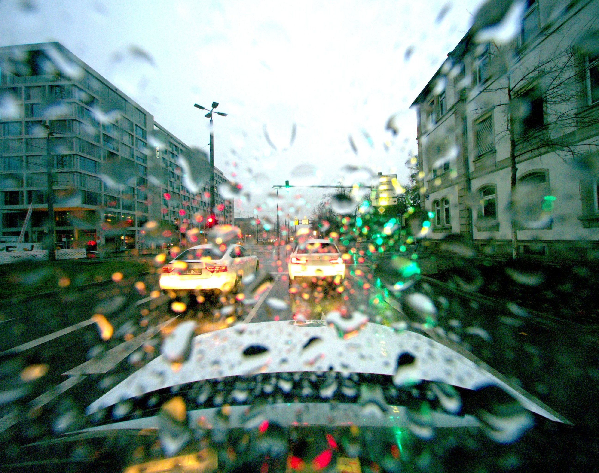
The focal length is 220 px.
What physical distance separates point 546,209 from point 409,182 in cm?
753

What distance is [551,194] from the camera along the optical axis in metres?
8.77

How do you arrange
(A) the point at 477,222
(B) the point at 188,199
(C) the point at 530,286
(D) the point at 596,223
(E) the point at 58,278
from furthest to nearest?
(B) the point at 188,199 > (A) the point at 477,222 > (E) the point at 58,278 > (D) the point at 596,223 > (C) the point at 530,286

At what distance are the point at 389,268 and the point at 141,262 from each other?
16.1 m

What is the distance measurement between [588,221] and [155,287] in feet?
44.2

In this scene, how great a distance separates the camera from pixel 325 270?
21.3 ft

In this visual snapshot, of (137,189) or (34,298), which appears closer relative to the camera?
(34,298)

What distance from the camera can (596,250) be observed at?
755 cm

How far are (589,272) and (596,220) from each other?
181 centimetres

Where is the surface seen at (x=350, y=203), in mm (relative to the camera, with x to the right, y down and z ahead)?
(3545, -2337, 16866)

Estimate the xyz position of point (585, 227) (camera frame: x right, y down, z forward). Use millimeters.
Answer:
(9719, -276, 7745)

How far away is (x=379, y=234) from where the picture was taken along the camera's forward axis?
7359cm

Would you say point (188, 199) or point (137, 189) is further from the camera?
point (188, 199)

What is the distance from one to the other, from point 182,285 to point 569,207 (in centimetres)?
1303

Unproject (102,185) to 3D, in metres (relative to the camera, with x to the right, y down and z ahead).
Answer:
(-40.09, -9.81, 44.58)

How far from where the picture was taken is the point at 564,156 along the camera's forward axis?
27.3 ft

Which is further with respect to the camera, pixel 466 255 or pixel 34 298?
pixel 466 255

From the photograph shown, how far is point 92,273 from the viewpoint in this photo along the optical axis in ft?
34.4

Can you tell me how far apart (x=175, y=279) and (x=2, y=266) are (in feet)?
74.7

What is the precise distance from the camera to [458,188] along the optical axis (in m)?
13.9

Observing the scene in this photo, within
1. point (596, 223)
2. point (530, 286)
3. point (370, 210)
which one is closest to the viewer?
point (530, 286)

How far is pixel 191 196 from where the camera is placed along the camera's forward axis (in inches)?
2956

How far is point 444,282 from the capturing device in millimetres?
6801
